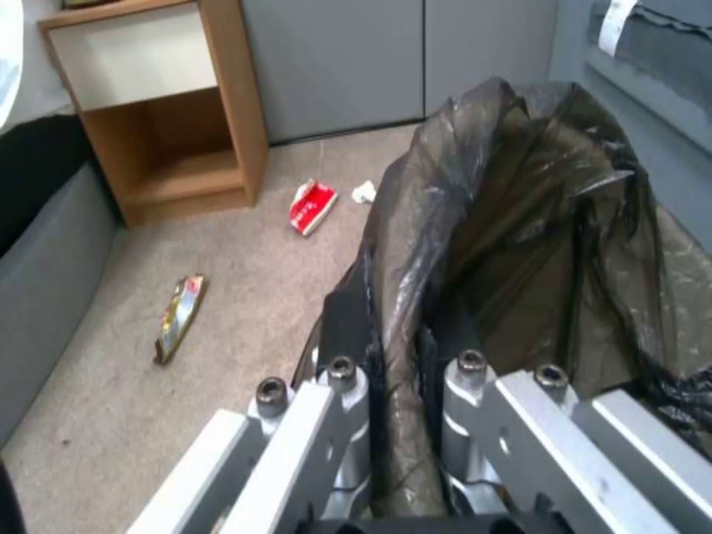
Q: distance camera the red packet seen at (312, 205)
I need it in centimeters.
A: about 100.9 cm
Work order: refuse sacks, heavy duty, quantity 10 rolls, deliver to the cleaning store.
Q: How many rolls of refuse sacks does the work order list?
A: 10 rolls
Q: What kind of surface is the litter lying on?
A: A beige carpeted floor
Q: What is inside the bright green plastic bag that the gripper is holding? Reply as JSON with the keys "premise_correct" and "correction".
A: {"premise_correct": false, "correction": "The plastic bag is dark and see-through, not bright green."}
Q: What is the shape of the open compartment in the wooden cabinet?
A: It is a box-like, rectangular opening.
